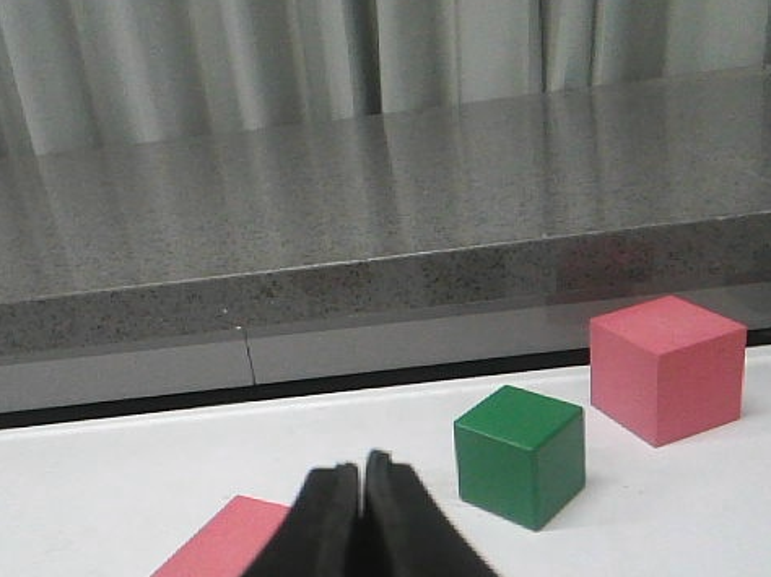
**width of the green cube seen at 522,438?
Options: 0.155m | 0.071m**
0.071m

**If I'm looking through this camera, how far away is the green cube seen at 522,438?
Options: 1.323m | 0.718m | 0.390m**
0.390m

